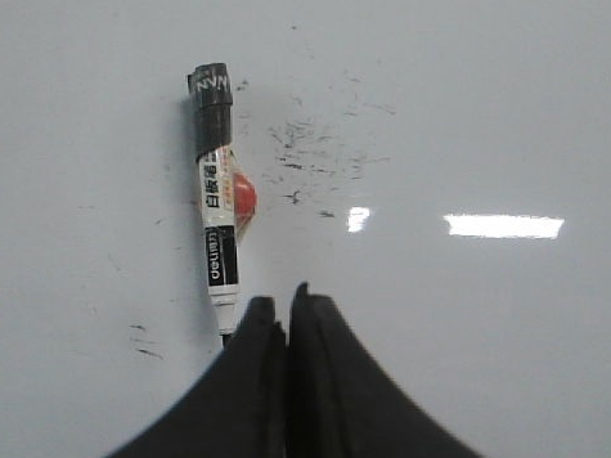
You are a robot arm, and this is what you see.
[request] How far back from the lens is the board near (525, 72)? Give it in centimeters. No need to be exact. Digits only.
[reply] 33
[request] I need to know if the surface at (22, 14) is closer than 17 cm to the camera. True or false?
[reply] false
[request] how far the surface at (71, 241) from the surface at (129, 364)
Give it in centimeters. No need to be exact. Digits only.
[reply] 7
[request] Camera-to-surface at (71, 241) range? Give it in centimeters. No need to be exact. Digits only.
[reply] 32
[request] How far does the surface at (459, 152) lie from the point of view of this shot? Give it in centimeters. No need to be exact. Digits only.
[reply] 33
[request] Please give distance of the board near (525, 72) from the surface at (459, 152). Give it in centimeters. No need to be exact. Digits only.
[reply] 5
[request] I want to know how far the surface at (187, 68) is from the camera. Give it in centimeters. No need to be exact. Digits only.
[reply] 33
